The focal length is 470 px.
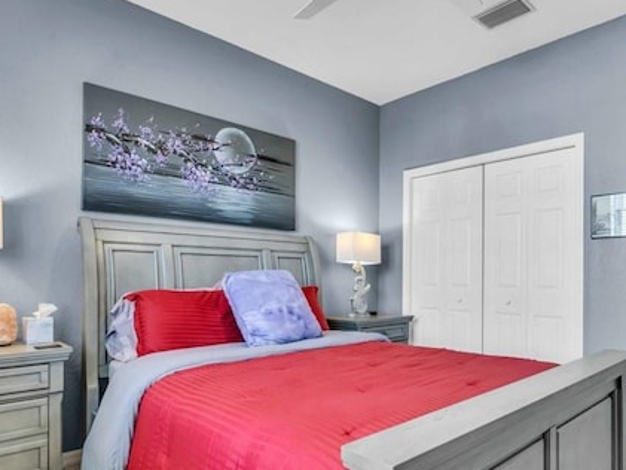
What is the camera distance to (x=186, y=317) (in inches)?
102

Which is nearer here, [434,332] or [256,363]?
[256,363]

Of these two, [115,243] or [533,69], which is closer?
[115,243]

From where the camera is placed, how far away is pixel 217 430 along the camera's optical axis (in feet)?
4.93

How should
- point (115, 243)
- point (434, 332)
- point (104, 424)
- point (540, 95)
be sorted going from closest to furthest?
point (104, 424), point (115, 243), point (540, 95), point (434, 332)

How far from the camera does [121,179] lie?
312cm

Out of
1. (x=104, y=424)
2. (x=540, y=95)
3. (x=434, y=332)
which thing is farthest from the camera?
(x=434, y=332)

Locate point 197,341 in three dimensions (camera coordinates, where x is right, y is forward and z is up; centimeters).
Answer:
(-61, 257, -58)

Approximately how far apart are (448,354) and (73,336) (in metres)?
2.14

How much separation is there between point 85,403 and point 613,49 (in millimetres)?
3971

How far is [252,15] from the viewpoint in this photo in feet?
10.7

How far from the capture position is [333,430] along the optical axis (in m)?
1.27

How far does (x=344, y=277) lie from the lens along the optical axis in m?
4.30

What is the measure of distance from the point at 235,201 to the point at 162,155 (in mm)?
595

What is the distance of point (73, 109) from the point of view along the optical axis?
9.77 ft

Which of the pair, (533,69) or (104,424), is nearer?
(104,424)

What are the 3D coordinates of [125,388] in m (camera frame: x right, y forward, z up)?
(-0.81, 2.11, -0.68)

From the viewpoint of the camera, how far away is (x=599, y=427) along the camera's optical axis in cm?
178

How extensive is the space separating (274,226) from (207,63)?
127 cm

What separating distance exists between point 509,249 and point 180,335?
255 centimetres

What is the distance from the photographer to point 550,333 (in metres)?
3.28

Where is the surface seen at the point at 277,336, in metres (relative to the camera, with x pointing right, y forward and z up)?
(-0.19, 2.60, -0.57)

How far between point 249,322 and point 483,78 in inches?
112
